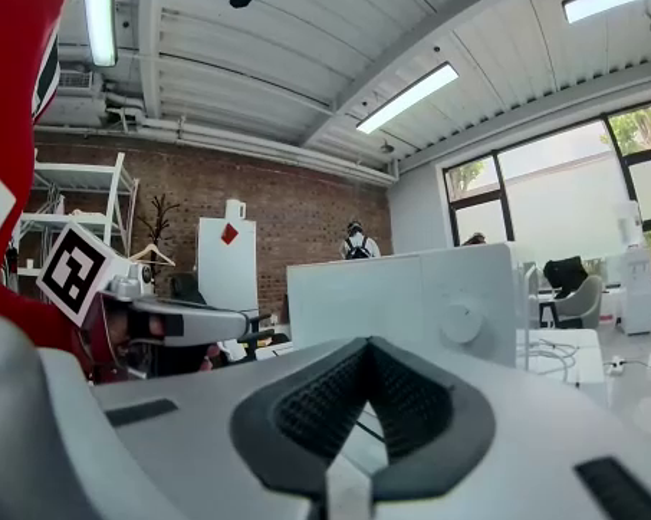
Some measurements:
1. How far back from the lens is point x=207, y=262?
~1.86 meters
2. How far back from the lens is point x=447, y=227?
~2.92 meters
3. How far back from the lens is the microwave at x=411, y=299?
~0.23 meters
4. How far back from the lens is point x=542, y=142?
~1.68 meters
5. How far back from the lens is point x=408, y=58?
~1.21 meters
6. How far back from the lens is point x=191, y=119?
~2.20 meters
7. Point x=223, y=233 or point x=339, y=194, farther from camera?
point x=339, y=194
